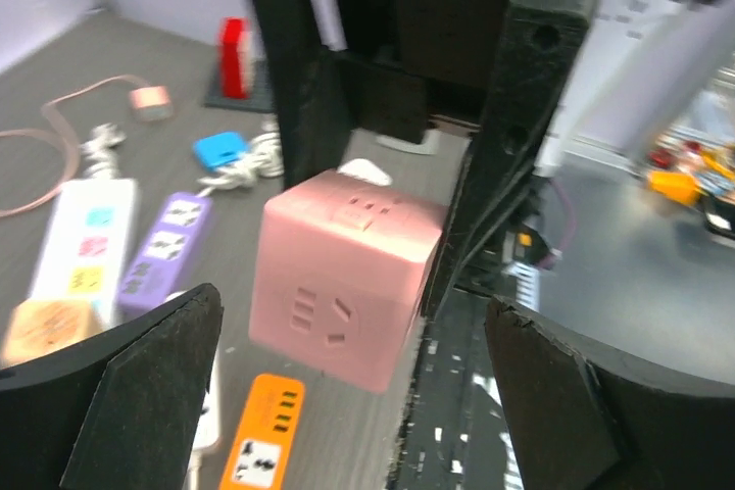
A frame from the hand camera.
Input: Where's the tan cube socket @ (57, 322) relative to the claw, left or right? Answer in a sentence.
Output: With respect to the fingers, the tan cube socket @ (57, 322) is located on the left.
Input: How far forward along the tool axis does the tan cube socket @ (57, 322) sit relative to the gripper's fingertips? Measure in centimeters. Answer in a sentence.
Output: Looking down the gripper's axis, the fingertips are behind the tan cube socket @ (57, 322) by 10.3 centimeters.
